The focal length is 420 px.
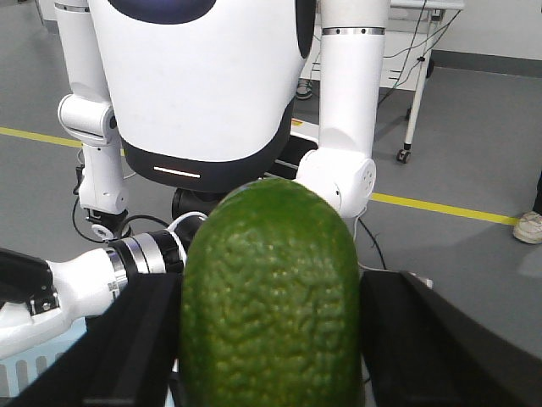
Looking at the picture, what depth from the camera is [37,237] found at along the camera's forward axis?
175.5 cm

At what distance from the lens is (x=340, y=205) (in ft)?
1.79

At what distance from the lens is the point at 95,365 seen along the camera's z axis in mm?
80

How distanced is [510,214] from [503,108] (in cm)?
112.4

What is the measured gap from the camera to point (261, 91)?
1.877 ft

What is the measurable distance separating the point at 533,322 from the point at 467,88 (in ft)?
6.49

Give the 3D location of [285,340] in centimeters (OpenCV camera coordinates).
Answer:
(0.4, 3.4, 9.3)

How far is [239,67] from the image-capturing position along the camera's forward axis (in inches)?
21.20

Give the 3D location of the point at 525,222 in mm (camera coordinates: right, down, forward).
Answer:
(1038, 135, 1703)

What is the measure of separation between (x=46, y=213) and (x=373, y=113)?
5.734 feet

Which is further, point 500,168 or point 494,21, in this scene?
point 494,21

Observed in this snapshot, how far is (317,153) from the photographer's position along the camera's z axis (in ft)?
1.98

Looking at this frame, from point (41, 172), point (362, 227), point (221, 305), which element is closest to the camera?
point (221, 305)

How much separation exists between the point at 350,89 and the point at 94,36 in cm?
44.0

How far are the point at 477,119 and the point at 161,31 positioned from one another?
8.203 feet

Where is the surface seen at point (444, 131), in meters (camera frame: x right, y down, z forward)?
(1.026, -0.339, 2.464)

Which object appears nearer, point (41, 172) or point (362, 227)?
point (362, 227)

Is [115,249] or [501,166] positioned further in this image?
[501,166]

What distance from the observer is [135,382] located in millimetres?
76

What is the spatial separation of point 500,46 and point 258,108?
3.22 metres

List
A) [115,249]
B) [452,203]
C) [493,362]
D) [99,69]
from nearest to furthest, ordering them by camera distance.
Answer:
[493,362] → [115,249] → [99,69] → [452,203]

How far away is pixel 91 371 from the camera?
0.08 meters

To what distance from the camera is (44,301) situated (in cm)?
40.7
